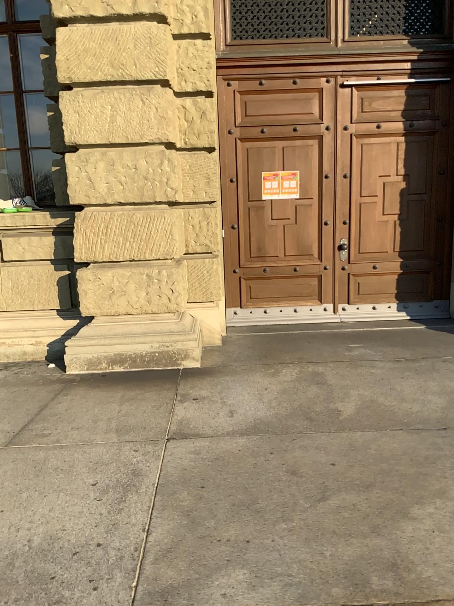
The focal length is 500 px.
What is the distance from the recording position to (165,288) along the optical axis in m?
4.59

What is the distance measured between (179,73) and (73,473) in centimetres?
356

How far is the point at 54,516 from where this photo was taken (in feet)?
8.06

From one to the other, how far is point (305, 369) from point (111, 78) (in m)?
2.99

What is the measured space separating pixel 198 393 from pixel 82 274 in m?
1.59

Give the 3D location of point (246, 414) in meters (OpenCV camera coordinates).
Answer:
(0.14, 0.83, 3.53)

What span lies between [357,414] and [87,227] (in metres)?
2.79

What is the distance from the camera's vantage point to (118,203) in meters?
4.46

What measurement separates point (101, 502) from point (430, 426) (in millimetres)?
2042

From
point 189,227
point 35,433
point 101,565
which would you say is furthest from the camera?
point 189,227

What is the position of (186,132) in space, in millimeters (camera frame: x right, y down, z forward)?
(-375, -1564, 4789)

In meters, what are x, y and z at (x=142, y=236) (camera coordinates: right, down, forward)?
(-0.76, -0.54, 4.50)

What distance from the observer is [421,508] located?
94.0 inches

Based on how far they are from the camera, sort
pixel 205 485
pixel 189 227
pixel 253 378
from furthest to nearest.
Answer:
pixel 189 227 → pixel 253 378 → pixel 205 485

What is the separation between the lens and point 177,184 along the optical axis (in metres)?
4.54

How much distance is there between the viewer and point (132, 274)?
4562mm

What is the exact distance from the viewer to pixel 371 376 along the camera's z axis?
161 inches

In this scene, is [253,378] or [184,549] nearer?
[184,549]

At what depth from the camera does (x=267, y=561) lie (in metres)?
2.10

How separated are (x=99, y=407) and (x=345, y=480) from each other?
1.91 m

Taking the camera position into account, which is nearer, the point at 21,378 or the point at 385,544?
the point at 385,544

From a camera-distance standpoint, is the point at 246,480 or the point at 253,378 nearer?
the point at 246,480

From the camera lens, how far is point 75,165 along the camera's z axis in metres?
4.35
